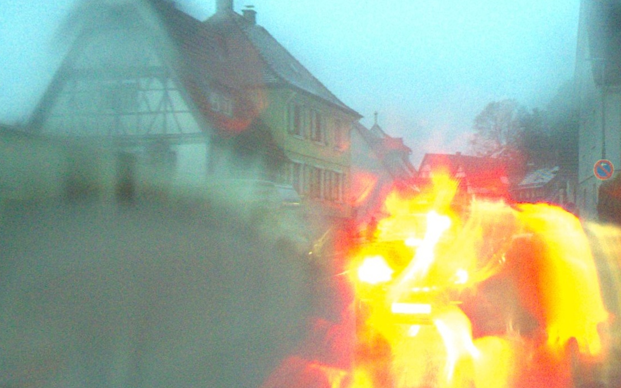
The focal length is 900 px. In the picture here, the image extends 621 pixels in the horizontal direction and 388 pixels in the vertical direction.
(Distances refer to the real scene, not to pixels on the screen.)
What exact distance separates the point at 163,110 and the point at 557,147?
16.5 metres

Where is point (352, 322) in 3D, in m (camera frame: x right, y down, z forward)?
(0.55, 1.60, 11.75)

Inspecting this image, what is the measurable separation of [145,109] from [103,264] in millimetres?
8662

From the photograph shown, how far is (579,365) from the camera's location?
10.4m

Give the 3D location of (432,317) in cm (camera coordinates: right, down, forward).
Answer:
(158, 154, 1160)

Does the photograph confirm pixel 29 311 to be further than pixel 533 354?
Yes

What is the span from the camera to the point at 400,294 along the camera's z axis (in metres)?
11.7

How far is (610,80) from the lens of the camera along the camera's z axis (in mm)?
31349

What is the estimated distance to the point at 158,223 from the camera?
3010cm

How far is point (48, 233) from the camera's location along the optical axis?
88.1 feet

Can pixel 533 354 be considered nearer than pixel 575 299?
Yes

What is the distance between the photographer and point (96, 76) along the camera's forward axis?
3756 centimetres

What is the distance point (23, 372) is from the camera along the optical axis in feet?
30.1

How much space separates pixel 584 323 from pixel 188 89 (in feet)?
84.6

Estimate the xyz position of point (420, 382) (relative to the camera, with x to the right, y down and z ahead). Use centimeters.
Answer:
(142, 233, 1157)

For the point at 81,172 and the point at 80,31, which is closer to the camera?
the point at 81,172

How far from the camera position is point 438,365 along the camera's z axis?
1145 cm

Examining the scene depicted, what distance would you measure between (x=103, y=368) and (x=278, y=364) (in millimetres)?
1901

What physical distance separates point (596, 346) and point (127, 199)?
70.7 feet

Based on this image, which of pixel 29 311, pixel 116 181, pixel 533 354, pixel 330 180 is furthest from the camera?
pixel 330 180

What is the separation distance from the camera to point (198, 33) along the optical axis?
42091 mm

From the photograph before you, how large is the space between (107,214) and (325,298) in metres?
19.6

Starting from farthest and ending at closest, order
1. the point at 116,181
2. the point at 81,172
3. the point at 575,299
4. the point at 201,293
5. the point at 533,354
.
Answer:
the point at 116,181, the point at 81,172, the point at 201,293, the point at 575,299, the point at 533,354
